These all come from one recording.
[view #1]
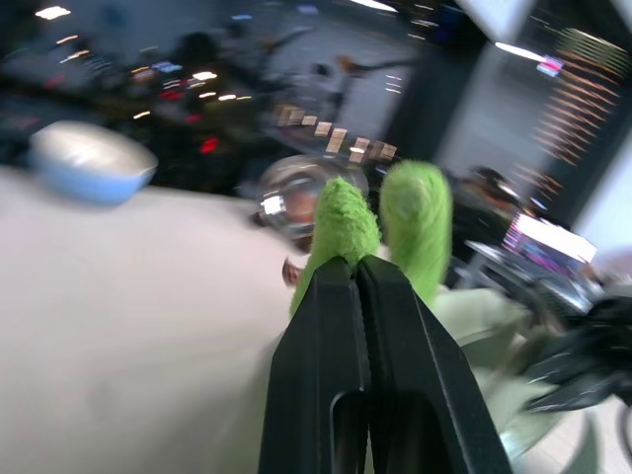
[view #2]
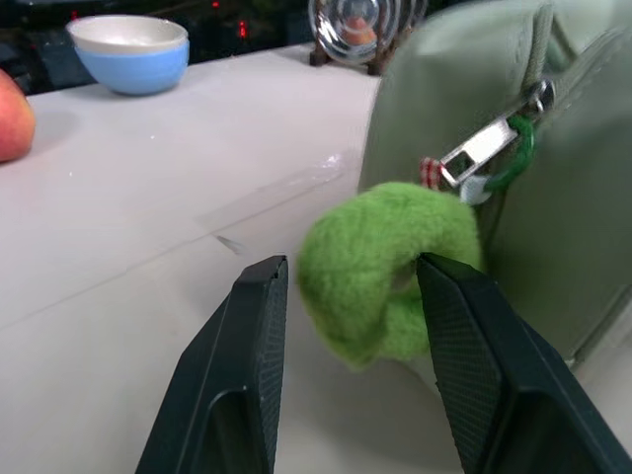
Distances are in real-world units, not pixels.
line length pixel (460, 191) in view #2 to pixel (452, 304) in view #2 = 4 centimetres.
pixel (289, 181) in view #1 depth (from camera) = 69 centimetres.
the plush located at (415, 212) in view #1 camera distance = 10 centimetres.
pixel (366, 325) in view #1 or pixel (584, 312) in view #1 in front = Pixel (366, 325) in view #1.
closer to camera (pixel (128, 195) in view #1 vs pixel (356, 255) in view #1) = Pixel (356, 255) in view #1.
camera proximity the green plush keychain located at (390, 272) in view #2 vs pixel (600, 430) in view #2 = Pixel (600, 430) in view #2.
